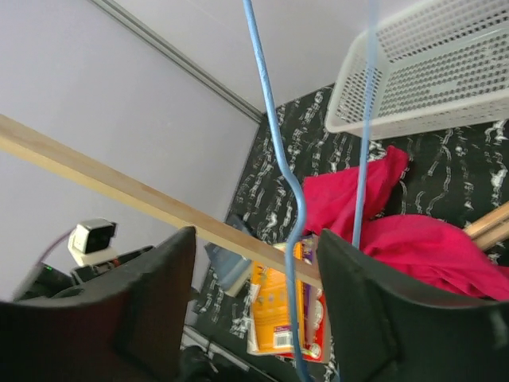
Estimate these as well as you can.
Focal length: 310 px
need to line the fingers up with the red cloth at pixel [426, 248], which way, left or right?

Right.

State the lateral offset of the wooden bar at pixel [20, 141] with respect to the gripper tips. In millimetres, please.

Left by 167 millimetres.

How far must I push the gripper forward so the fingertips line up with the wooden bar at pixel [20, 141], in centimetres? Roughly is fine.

Approximately 9 centimetres.

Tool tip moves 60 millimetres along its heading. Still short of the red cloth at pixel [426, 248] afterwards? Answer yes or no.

Yes.

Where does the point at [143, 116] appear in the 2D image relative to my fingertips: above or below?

Above.

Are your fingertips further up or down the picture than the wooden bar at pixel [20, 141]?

Down.

